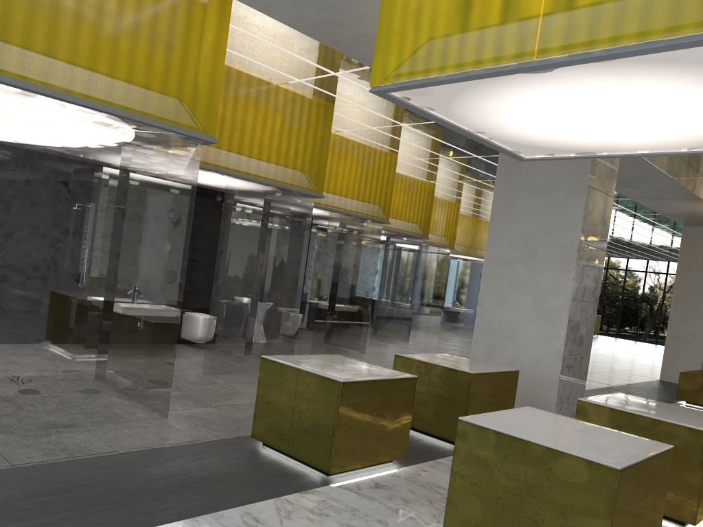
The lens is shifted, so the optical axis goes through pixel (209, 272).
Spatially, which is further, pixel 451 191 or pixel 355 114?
pixel 451 191

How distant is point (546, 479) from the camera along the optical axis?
15.8 feet

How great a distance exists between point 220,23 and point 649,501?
23.0 ft

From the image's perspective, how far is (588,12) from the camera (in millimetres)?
4287

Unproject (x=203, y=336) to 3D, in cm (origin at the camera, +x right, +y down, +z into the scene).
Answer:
(-14, 154, 1409)

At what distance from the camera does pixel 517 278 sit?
10.9m

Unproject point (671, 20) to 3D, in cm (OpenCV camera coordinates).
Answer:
(308, -167, 390)

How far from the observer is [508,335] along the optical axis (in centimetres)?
1098

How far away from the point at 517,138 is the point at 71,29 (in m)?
5.29

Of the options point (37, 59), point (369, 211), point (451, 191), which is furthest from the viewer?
point (451, 191)

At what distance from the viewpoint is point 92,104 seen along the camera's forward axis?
6.79m

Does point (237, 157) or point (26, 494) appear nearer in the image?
point (26, 494)

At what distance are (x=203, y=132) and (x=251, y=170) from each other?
3.64 meters

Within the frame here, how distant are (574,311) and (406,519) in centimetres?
665

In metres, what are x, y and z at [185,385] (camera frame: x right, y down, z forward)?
(-0.43, 1.98, 10.26)

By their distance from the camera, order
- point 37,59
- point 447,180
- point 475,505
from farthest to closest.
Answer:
point 447,180, point 37,59, point 475,505

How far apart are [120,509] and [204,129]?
490cm

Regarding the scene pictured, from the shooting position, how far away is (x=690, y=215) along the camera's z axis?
17721 millimetres

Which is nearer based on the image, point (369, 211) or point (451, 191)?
point (369, 211)

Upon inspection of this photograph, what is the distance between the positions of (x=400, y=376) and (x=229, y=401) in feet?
10.5

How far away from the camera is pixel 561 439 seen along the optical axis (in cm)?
506

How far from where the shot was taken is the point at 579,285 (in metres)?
10.4

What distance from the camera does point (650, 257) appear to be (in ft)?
131
